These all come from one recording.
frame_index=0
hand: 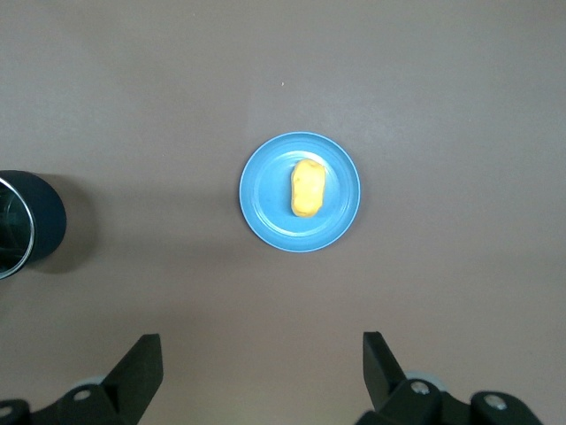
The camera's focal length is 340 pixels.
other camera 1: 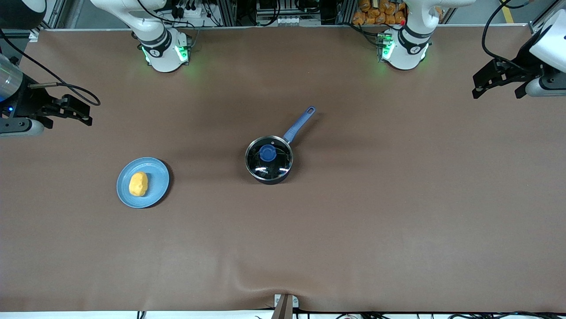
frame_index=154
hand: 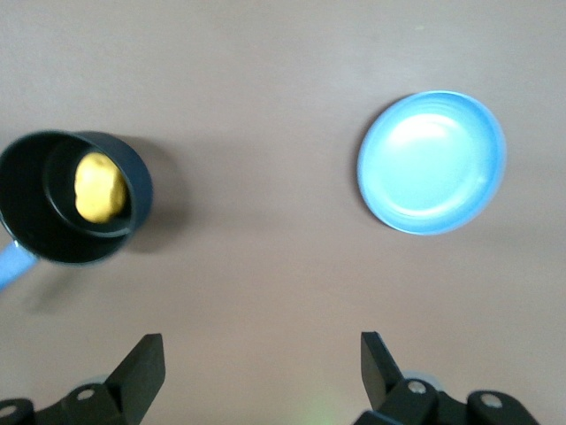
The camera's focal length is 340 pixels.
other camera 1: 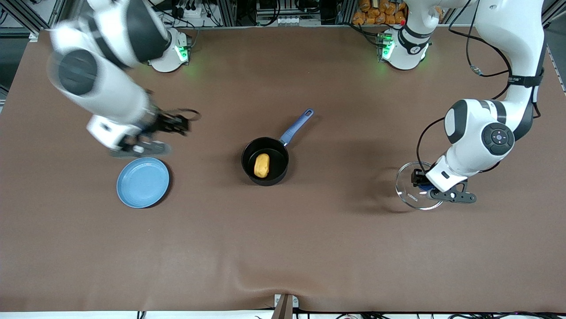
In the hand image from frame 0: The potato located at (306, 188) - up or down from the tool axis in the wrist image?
up

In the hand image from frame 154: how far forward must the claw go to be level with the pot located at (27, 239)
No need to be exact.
approx. 27 centimeters

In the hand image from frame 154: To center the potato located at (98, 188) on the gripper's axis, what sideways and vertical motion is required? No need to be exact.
23 centimeters left, then 6 centimeters up

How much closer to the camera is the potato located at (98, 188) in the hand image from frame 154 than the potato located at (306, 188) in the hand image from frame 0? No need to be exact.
9 centimeters

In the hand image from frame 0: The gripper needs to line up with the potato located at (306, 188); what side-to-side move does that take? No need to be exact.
5 centimeters right

